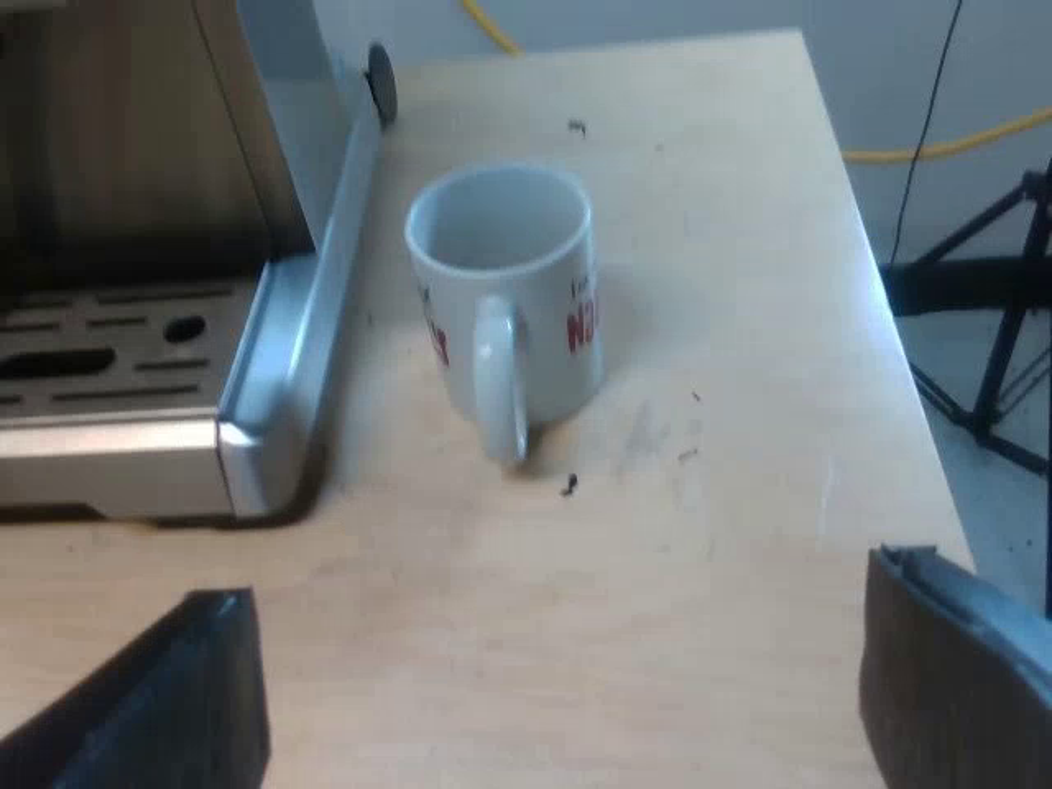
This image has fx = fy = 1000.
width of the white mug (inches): 3.0
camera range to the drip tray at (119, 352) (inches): 17.9
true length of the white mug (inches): 4.7
